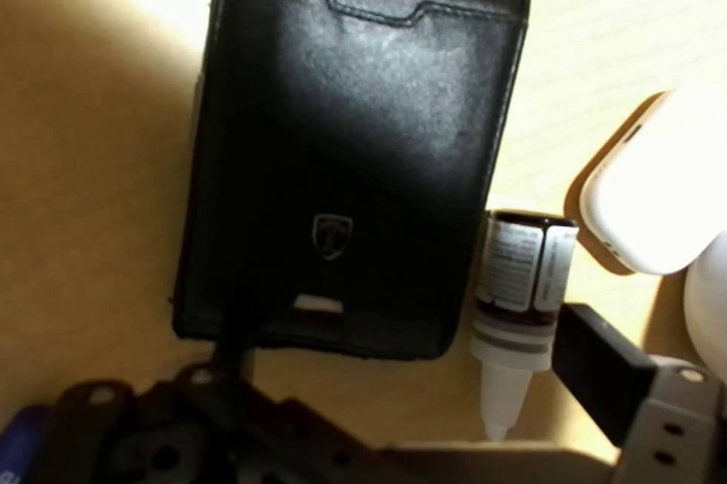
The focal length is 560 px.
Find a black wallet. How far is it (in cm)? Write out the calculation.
Pixel: (357, 81)
Edge pixels: (194, 143), (490, 176)
Size in the image = sqrt((490 - 194)^2 + (176 - 143)^2) = 298 px
Physical size ≈ 8.1 cm
Distance from the camera = focal length * physical size / size in the image = 560 * 8.1 / 298 = 15.2 cm
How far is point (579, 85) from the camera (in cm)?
18.7
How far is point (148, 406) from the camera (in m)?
0.11
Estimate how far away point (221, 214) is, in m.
0.15
